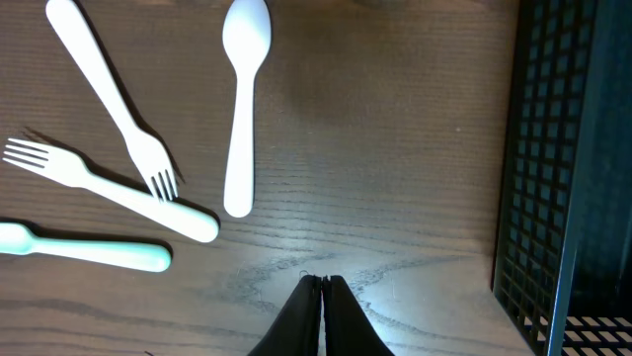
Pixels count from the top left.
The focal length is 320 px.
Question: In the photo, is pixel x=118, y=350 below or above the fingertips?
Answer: Pixel x=118, y=350 appears below the fingertips in the photo.

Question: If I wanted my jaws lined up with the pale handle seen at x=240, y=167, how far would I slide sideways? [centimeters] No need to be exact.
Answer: I'd say 6cm to the left.

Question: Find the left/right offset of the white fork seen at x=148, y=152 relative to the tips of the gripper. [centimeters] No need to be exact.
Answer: Should be 13cm to the left.

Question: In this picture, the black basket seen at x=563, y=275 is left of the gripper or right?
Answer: Should be right.

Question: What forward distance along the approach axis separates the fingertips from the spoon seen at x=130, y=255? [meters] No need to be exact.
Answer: Approx. 0.13m.

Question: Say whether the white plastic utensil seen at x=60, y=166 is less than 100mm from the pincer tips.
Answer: No.

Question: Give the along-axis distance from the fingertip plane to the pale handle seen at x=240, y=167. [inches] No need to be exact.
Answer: 6in.

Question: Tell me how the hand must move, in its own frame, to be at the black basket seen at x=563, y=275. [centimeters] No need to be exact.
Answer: Move the gripper 12cm to the right, 4cm down and 5cm forward.

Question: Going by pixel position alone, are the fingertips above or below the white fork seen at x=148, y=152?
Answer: The fingertips appear below the white fork seen at x=148, y=152 in the camera image.

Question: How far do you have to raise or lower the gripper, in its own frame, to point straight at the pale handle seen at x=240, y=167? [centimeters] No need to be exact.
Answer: For the arm to point straight at the pale handle seen at x=240, y=167, its up/down shift in the end effector's frame is 3cm down.

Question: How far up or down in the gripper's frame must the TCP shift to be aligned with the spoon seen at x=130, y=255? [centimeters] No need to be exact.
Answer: For the arm to point straight at the spoon seen at x=130, y=255, its up/down shift in the gripper's frame is 9cm down.

